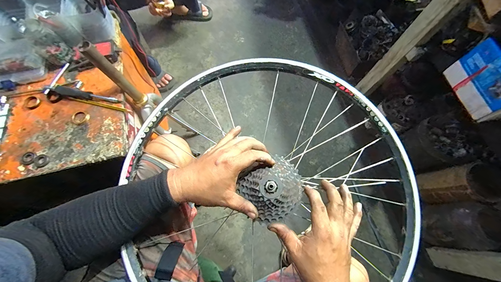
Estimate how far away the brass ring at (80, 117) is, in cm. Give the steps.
Endpoints: (71, 118), (89, 118)
True size: about 4.7 cm
Apparent size = 89 - 71 = 18 px
Focal length: about 220 px
Distance from the camera = focal length * true size / apparent size = 220 * 4.7 / 18 = 57.4 cm
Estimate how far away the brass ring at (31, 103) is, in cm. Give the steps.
Endpoints: (24, 102), (40, 102)
True size: about 4.3 cm
Apparent size = 40 - 24 = 16 px
Distance from the camera = focal length * true size / apparent size = 220 * 4.3 / 16 = 59.1 cm
